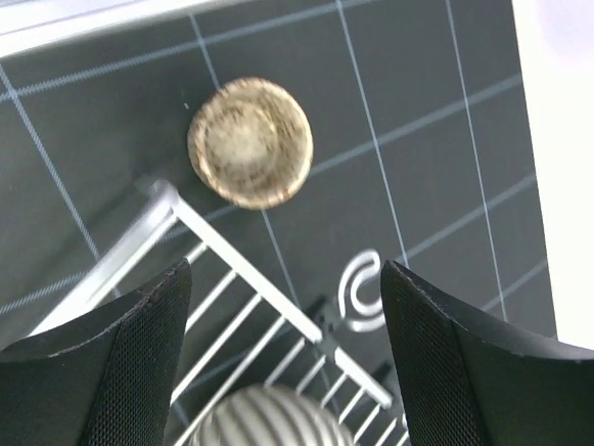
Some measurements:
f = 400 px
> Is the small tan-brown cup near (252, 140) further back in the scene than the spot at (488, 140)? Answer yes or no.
no
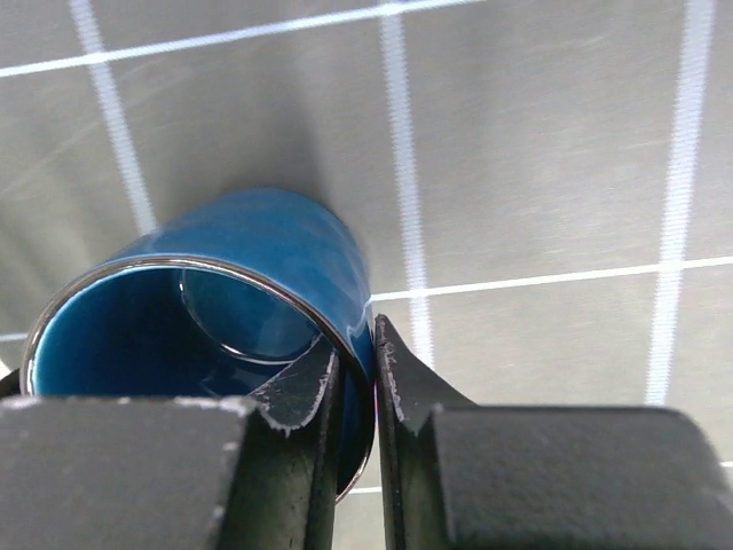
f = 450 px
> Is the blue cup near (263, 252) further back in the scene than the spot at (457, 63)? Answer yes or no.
no
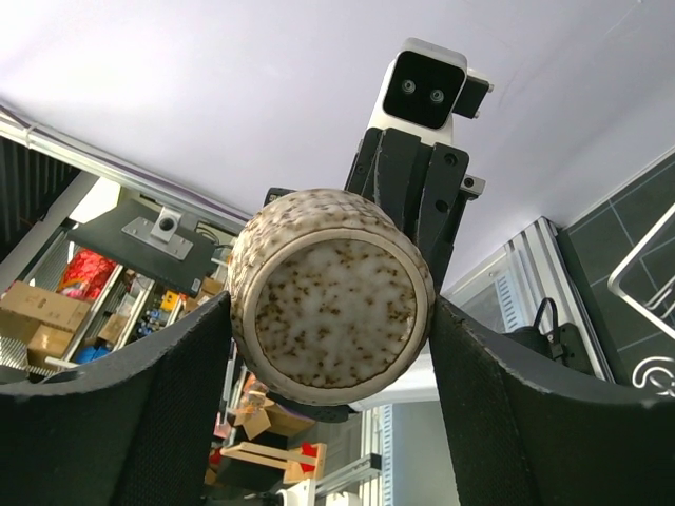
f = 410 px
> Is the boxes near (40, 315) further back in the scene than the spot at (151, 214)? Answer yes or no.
yes
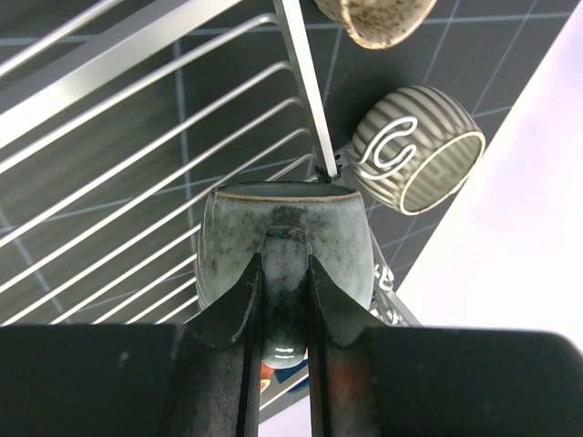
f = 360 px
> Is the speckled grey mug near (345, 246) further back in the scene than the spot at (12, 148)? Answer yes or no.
no
